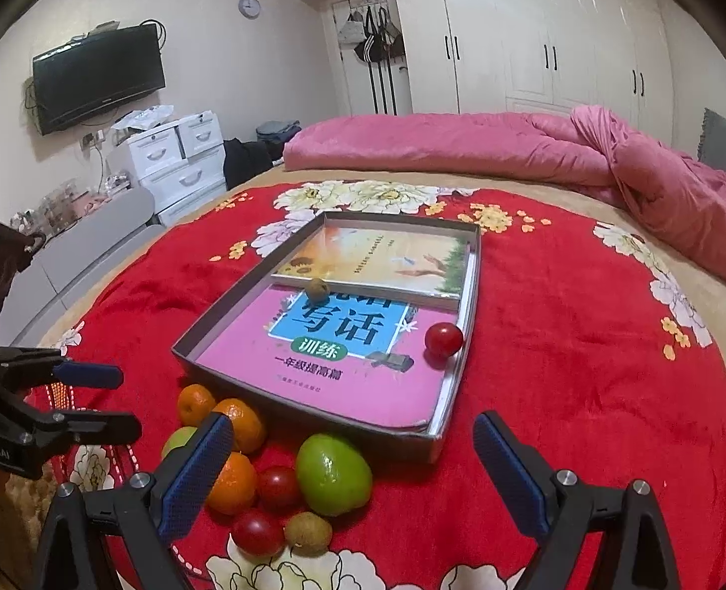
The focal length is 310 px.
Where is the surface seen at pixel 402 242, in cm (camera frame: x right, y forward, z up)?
(5.0, 38.2, 6.8)

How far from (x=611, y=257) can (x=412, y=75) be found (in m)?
2.574

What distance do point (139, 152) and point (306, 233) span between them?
1270 millimetres

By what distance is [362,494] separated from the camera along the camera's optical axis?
0.140m

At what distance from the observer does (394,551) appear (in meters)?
0.121

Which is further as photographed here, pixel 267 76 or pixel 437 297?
pixel 267 76

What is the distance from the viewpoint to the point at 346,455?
0.154m

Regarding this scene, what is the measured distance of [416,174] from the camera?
2.261 ft

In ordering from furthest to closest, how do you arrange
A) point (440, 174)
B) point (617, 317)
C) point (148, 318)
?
point (440, 174) > point (148, 318) > point (617, 317)

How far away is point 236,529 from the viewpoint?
0.123m

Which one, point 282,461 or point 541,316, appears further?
point 541,316

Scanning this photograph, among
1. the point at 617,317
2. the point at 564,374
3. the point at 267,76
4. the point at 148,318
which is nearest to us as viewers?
the point at 564,374

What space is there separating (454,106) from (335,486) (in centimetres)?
275.1

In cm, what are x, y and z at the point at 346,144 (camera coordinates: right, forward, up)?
(-4.2, 78.2, 42.3)

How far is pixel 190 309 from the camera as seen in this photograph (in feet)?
1.137

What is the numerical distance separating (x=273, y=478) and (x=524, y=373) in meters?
0.193

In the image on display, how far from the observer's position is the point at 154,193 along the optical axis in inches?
44.91

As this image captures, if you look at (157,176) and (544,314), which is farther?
(157,176)

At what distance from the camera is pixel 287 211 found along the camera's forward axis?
0.516 m

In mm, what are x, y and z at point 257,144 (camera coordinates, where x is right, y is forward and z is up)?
(-622, 1608, 923)

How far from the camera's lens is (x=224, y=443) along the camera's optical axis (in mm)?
95

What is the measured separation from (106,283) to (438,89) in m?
2.635

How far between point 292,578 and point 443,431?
0.124 meters
